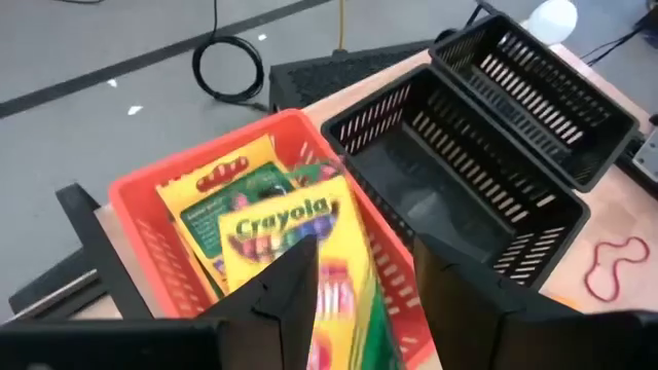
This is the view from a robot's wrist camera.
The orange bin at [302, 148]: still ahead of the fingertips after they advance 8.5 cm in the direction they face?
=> Yep
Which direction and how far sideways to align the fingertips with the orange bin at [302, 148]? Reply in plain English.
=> Should be 2.9 cm to the left.
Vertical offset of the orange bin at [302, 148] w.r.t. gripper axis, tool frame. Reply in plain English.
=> Target offset 0.7 cm up.
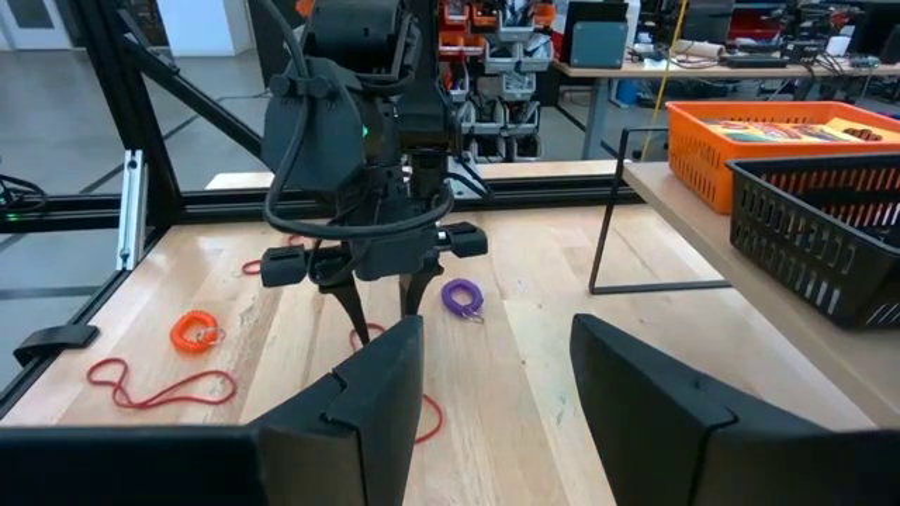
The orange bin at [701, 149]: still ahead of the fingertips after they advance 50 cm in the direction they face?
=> Nope
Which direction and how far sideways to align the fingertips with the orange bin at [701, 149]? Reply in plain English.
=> Should be 17.2 cm to the right.
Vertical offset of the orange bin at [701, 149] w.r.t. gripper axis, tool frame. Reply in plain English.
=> Target offset 1.2 cm up.
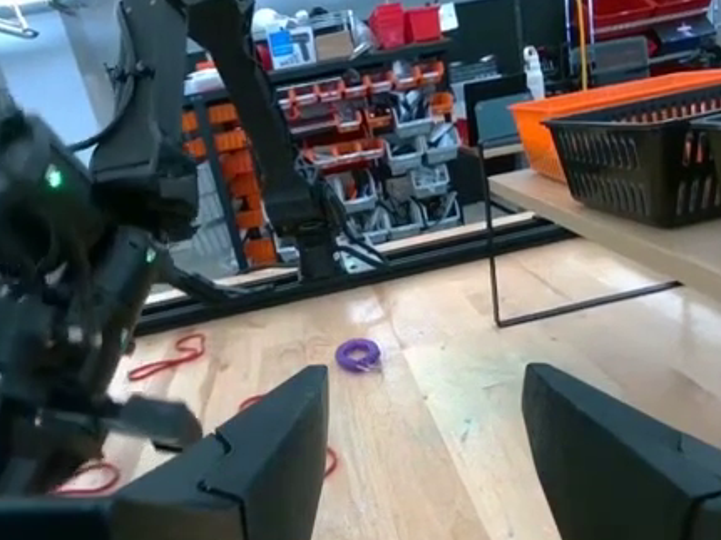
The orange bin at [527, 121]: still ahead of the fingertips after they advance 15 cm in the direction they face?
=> Yep
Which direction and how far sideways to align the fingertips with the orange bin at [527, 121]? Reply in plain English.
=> Should be 11.1 cm to the right.
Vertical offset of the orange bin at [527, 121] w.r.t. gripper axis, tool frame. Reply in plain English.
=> Target offset 3.4 cm up.
